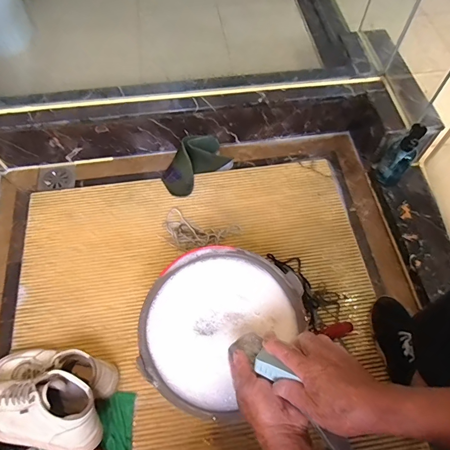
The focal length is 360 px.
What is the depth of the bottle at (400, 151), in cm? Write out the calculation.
Opposite edges: (424, 125), (379, 183)
Real span ≈ 17.5 cm
Apparent span = √((424 - 379)² + (183 - 125)²) = 73 px
Depth = focal length · real span / apparent span = 360 · 17.5 / 73 = 86.3 cm
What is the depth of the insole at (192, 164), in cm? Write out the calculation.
Opposite edges: (162, 182), (219, 143)
Real span ≈ 18.0 cm
Apparent span = √((219 - 162)² + (182 - 143)²) = 69 px
Depth = focal length · real span / apparent span = 360 · 18.0 / 69 = 93.9 cm
